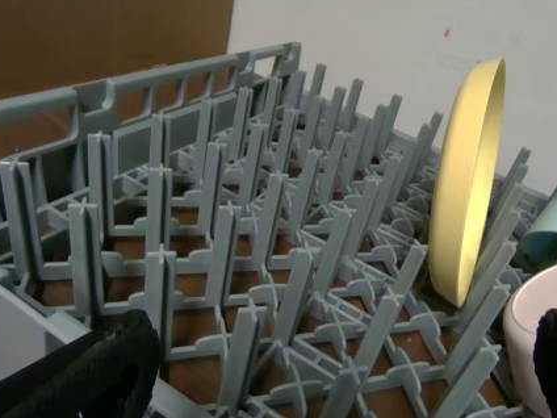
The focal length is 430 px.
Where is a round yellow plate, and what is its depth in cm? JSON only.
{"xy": [473, 134], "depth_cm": 24.4}
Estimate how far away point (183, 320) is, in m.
0.280
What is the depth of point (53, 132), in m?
0.427
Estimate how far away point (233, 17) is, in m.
0.696
